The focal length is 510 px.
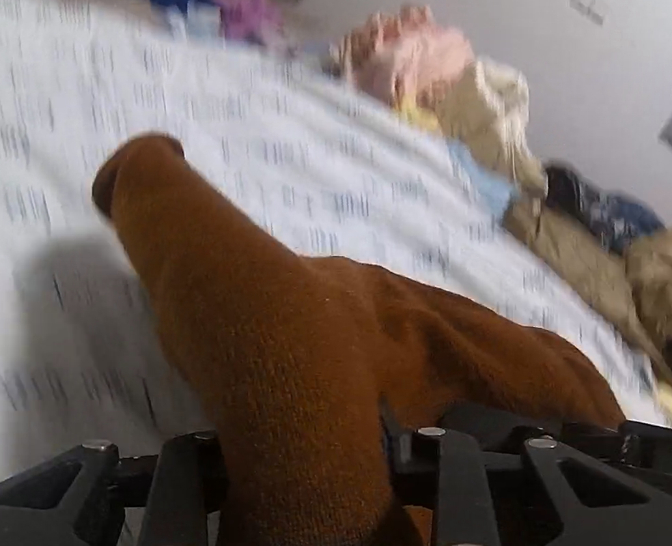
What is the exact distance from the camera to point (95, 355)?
21.5cm

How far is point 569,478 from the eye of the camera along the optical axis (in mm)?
81

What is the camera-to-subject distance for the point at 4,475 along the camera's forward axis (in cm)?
15.0

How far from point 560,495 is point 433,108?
102.2 cm

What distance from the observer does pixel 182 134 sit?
42.4cm

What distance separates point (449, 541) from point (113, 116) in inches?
16.48

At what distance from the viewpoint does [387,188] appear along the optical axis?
526 millimetres

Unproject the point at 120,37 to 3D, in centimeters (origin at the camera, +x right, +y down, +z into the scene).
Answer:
(-23.8, -26.4, 48.6)

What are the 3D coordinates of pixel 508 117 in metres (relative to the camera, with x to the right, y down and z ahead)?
(0.341, -0.308, 0.929)

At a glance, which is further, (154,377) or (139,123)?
(139,123)

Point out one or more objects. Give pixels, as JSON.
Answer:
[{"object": "brown knit garment", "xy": [297, 352]}]

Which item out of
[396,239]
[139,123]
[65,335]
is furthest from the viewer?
[396,239]

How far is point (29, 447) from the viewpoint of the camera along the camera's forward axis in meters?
0.164

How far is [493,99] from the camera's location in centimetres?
90.0

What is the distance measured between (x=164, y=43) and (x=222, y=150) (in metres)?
0.211

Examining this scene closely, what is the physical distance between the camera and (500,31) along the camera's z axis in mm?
1894

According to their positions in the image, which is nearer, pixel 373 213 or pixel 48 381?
pixel 48 381

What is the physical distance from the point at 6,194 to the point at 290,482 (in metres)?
0.267
